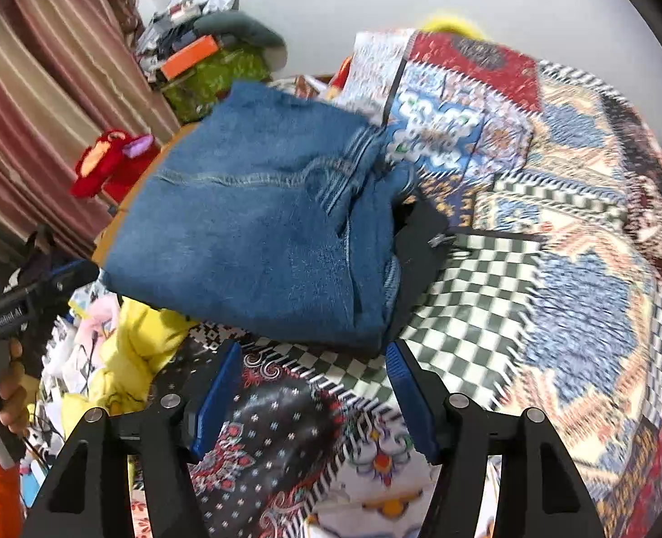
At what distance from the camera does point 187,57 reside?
85.5 cm

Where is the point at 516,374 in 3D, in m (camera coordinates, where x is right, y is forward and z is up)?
(0.129, 0.150, -0.070)

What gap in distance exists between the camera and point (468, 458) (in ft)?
0.165

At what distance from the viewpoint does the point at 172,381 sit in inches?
9.28

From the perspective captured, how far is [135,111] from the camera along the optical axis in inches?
42.98

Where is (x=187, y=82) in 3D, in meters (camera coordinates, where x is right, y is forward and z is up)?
(-0.681, 1.013, 0.927)

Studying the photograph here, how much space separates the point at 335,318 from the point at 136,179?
1.002 metres

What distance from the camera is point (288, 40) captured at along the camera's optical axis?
3.572 ft

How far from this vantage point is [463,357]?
0.175 metres

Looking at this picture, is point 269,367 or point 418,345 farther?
point 269,367

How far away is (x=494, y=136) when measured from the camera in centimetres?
30.1

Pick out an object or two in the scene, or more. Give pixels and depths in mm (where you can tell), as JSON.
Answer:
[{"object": "striped curtain", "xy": [39, 90]}, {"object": "dark garment", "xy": [419, 249], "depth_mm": 183}]

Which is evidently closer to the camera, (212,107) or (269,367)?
(269,367)

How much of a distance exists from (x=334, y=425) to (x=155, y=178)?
25.8 centimetres

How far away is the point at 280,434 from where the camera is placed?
0.653ft

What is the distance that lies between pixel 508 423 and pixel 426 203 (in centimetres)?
16.5

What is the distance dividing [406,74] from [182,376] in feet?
1.543

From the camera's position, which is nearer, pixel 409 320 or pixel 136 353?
pixel 409 320
